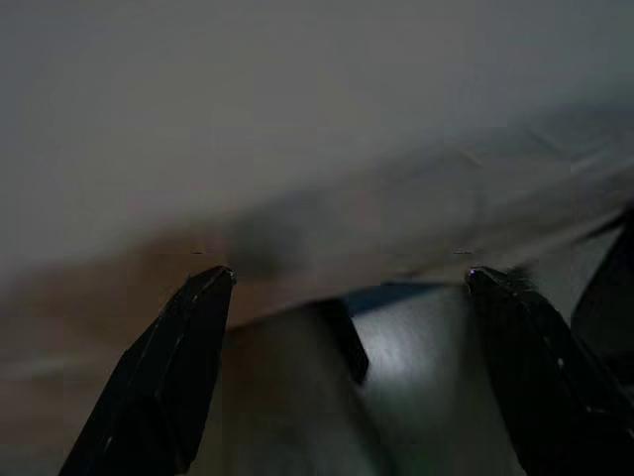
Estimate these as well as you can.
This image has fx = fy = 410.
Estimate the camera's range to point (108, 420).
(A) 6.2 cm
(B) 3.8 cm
A
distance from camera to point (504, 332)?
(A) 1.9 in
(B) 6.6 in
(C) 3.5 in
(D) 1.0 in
C
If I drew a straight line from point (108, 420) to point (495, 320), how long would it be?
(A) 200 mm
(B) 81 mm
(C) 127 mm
B
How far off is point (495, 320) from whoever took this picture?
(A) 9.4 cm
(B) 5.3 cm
A
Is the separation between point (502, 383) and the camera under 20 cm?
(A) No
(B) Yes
B
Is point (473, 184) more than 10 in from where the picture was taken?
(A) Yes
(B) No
B
